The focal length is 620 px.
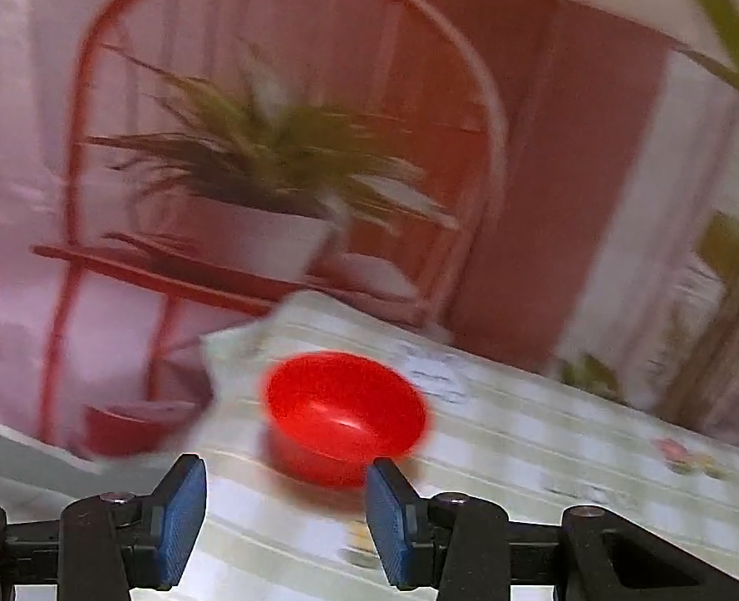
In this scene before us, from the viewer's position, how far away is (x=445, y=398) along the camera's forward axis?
0.549 metres

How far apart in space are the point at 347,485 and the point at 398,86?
0.358 metres

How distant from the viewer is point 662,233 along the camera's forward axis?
0.569 metres

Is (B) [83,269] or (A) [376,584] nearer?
(A) [376,584]

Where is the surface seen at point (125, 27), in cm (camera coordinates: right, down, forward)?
(-24.0, -28.2, 55.0)

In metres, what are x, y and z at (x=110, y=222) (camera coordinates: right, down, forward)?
(-0.277, -0.086, 0.618)

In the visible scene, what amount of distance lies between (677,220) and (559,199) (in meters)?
0.125

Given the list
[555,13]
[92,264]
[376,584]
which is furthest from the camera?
[92,264]

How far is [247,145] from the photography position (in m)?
0.581

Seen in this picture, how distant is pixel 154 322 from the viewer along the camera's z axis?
2.169 ft

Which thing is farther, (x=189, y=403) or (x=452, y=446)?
(x=189, y=403)

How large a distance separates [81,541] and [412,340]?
0.561 meters

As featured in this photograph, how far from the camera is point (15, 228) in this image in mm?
622

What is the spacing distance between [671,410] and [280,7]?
1.992 feet

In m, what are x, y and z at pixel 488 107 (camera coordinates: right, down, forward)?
(0.114, -0.178, 0.548)

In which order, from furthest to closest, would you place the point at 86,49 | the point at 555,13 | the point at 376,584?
the point at 86,49, the point at 555,13, the point at 376,584

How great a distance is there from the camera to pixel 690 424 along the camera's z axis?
656 mm

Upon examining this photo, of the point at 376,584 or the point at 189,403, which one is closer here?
the point at 376,584

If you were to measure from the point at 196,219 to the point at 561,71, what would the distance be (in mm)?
390

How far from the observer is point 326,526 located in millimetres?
388

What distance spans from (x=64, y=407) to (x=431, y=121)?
0.533m

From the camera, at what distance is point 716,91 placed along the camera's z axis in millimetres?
484

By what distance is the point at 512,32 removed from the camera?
0.505m
